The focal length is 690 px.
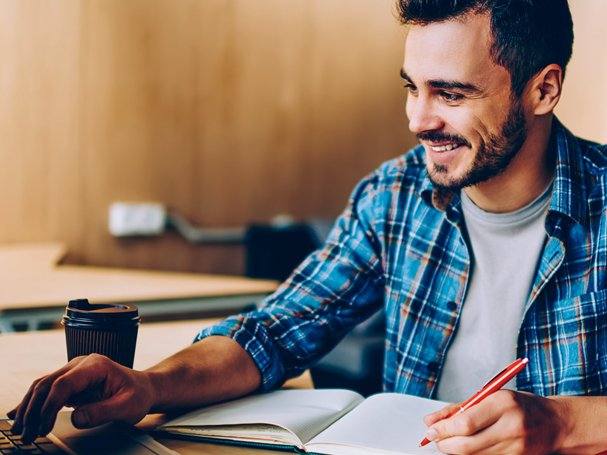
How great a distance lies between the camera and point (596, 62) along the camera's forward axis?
14.5 feet

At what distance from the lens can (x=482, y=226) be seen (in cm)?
124

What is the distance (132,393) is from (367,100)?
9.66 feet

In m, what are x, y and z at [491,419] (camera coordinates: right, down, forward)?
(0.21, 0.21, 0.75)

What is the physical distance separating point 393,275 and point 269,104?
7.13 ft

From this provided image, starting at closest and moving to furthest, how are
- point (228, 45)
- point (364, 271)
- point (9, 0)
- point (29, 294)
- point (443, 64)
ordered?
point (443, 64)
point (364, 271)
point (29, 294)
point (9, 0)
point (228, 45)

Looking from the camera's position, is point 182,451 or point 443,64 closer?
point 182,451

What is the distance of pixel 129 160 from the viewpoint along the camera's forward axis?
2.98 metres

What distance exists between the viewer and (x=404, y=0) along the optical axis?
116 centimetres

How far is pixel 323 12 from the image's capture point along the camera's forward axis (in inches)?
135

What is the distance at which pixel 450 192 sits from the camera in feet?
4.11

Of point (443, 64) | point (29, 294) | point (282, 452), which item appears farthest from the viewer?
point (29, 294)

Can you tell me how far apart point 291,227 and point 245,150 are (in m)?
0.47

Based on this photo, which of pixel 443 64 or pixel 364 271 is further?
pixel 364 271

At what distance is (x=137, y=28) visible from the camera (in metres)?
2.94

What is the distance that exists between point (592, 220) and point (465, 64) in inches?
13.3

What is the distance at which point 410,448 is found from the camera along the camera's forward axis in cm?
78

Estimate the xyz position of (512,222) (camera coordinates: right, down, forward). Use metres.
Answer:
(0.37, -0.01, 1.21)

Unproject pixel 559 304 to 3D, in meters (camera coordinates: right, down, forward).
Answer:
(0.42, 0.13, 1.10)

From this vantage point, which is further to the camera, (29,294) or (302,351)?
(29,294)

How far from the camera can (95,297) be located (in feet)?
6.17

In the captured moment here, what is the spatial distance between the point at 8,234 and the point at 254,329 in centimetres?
195

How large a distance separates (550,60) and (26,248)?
87.7 inches
